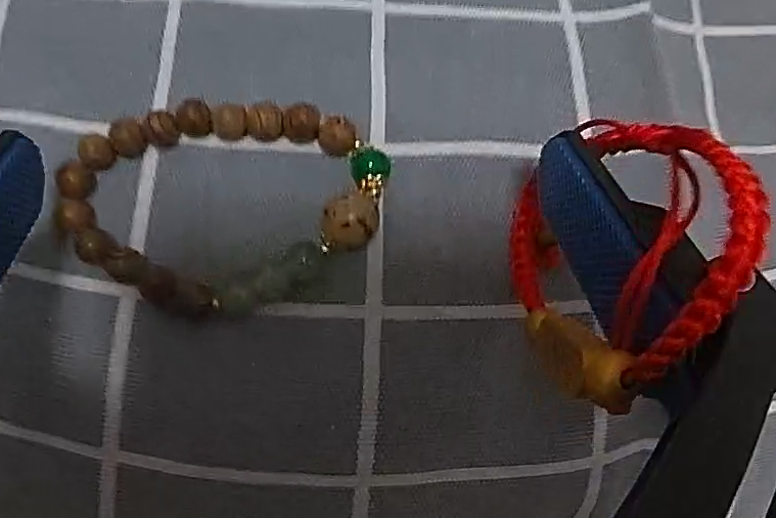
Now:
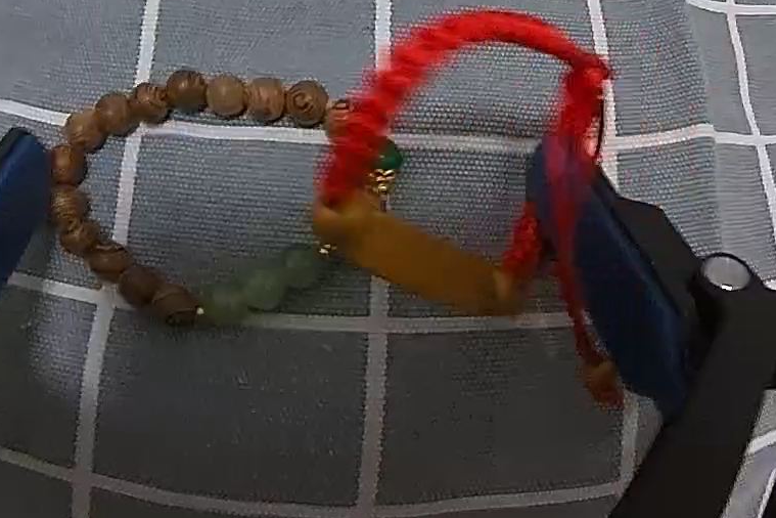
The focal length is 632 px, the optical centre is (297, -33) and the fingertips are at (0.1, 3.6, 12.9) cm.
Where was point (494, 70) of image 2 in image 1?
[477, 88]
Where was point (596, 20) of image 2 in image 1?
[572, 42]
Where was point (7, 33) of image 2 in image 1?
[36, 53]
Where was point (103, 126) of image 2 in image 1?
[115, 147]
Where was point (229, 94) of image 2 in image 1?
[232, 120]
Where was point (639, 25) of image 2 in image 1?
[612, 45]
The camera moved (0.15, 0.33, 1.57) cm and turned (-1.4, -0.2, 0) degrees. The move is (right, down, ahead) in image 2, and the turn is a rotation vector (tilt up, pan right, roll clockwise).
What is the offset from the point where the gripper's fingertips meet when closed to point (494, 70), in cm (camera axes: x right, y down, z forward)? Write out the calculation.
Match in image 1: (477, 88)
Lens distortion: small
Corrected for the turn = (477, 88) rotated by (1.4, 0.2, 0) degrees = (479, 72)
Shift in x = 479 - 494 = -15 px
Pixels from centre = 479 - 297 = 182 px
Depth = (focal length * move right - pixels from centre * move ahead) / shift = (632 * 0.15 - 182 * 1.57) / (-15) = (94.8 - 285.74) / (-15) = -190.94 / (-15) = 12.7 cm
Right of the camera ≈ 4.1 cm
Down from the camera ≈ 2.2 cm
From the fingertips = (right, down, depth) - fingertips = (4.1, 2.2, 12.7) - (0.1, 3.6, 12.9) = (4.0, -1.4, -0.2) cm
Is that point where the fingertips would close? maybe
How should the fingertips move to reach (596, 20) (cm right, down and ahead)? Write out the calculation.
Match in image 1: (572, 42)
Lens distortion: too large to triangulate
Depth ≈ 13.0 cm
Right of the camera ≈ 6.7 cm
Down from the camera ≈ 1.2 cm
From the fingertips = (right, down, depth) - fingertips = (6.7, 1.2, 13.0) - (0.1, 3.6, 12.9) = (6.6, -2.4, 0.1) cm
Is that point where the fingertips would close? no
